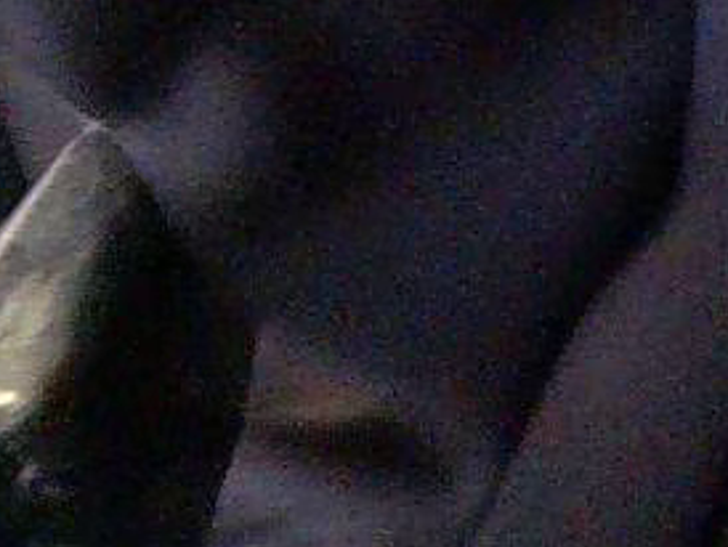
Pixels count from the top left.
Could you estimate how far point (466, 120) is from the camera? 6.9 centimetres
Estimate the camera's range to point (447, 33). 6.7 centimetres
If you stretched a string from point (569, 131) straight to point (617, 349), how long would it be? 1.4 centimetres
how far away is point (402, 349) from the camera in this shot 7.5 centimetres
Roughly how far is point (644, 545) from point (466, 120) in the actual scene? 2.9 centimetres
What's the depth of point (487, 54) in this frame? 6.8 centimetres
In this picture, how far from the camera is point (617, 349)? 6.7 centimetres
